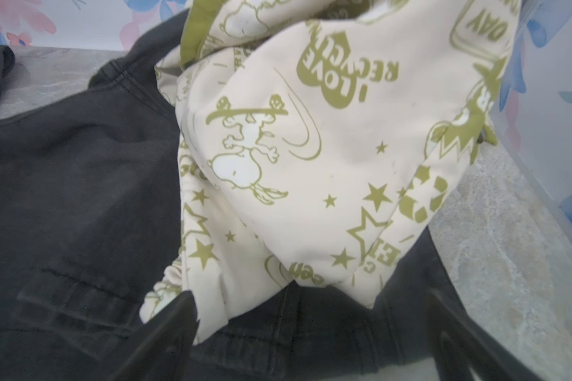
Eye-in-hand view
end effector tip to the cloth at 332,121 distance: 8.4 centimetres.
